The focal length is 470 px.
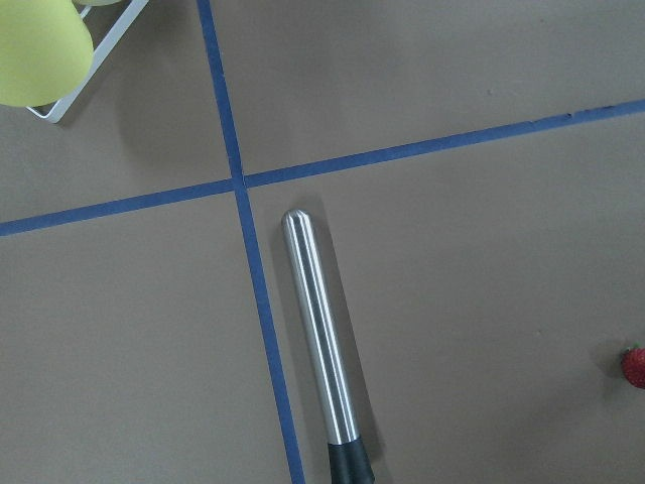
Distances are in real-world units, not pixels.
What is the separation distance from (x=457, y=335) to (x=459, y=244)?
7.0cm

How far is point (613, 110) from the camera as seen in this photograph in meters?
0.370

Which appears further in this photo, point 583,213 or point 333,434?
point 583,213

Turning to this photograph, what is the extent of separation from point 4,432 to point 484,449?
36.3 cm

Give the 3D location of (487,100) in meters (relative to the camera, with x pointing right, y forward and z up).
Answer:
(0.128, 0.367, 0.113)

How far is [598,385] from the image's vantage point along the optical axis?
364mm

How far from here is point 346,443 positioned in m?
0.341

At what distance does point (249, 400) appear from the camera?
356 mm

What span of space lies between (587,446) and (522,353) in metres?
0.088

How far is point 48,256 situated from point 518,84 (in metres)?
0.385

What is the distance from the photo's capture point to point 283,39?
0.363 metres

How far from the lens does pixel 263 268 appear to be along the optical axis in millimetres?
359

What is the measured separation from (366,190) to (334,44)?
0.116 metres

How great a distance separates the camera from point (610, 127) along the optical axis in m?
0.369

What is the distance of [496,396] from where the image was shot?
361mm

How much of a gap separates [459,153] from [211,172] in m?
0.192

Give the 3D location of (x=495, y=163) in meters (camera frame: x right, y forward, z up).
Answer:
(0.134, 0.366, 0.063)

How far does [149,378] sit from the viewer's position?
0.354m

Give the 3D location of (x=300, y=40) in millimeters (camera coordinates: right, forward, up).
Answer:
(-17, 363, 158)
